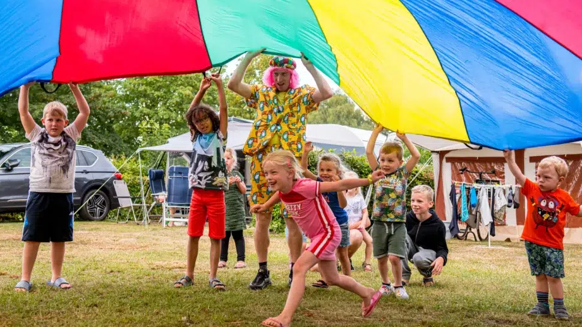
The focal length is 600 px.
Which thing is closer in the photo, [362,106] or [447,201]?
[362,106]

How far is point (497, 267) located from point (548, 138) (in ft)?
11.0

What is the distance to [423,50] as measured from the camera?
13.0ft

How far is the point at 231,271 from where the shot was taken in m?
5.81

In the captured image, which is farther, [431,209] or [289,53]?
[431,209]

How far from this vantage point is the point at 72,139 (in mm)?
4710

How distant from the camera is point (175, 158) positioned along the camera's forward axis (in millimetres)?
16323

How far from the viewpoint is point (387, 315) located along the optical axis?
12.6 feet

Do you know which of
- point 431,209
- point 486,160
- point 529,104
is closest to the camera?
point 529,104

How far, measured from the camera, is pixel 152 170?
42.0 feet

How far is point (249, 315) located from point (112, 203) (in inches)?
425

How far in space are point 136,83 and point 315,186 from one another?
2448 cm

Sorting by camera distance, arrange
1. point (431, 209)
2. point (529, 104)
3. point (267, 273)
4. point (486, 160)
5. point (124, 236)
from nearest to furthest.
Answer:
point (529, 104), point (267, 273), point (431, 209), point (124, 236), point (486, 160)

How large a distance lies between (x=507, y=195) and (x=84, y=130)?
1948 centimetres

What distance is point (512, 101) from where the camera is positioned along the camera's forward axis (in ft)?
12.5

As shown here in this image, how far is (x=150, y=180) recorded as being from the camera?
12851 millimetres

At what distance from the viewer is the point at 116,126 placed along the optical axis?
25.8 metres

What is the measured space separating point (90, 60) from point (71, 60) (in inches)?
5.1

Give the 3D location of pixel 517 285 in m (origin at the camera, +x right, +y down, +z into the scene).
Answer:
(2.04, 1.10, 5.37)

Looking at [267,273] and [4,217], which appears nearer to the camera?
[267,273]

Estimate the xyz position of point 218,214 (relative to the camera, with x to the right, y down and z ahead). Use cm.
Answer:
(-57, 40, 472)

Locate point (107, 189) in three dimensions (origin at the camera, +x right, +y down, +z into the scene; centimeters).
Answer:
(-422, 59, 1375)

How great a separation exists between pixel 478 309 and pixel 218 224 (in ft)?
6.67
